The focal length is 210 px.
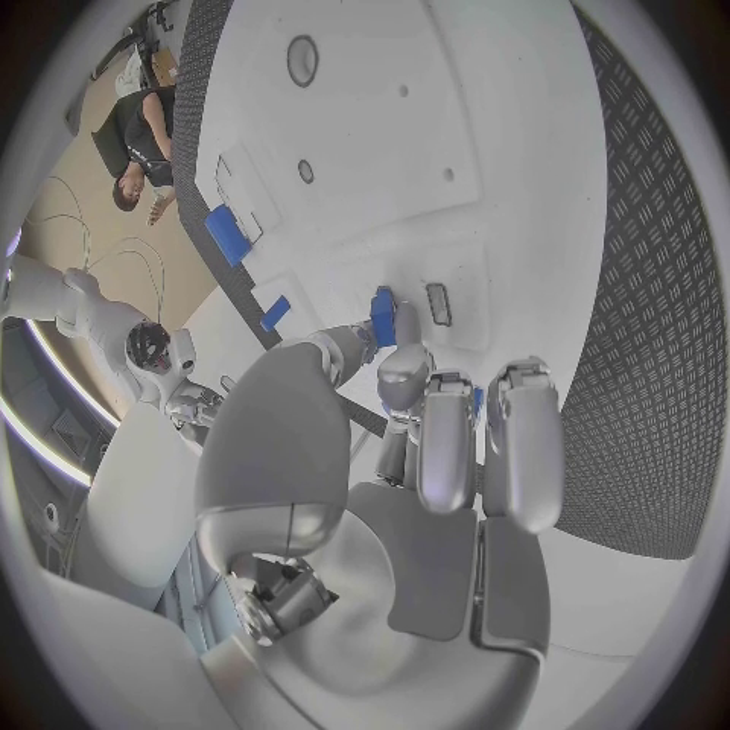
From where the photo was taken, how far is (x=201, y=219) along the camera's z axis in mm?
281

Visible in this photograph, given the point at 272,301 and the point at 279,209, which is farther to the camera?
the point at 272,301

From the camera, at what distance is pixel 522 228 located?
0.06 m

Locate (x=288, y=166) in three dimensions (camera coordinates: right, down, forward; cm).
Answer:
(-5.1, -10.2, 10.0)

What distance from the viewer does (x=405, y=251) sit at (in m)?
0.10

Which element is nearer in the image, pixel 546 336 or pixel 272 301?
pixel 546 336

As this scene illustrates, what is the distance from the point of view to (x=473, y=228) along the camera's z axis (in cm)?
7.6

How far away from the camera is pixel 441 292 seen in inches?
3.93

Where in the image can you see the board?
(457, 123)

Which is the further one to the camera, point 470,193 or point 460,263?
point 460,263

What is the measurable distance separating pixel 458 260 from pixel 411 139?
4.7 centimetres

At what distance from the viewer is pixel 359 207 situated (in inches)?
3.76

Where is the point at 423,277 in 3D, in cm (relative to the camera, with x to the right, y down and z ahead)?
(2.9, -3.8, 10.2)

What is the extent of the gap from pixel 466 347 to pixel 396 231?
0.217 feet

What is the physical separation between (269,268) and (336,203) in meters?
0.15

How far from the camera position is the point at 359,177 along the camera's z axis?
83mm

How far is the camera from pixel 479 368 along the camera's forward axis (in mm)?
125

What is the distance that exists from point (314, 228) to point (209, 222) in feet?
0.54
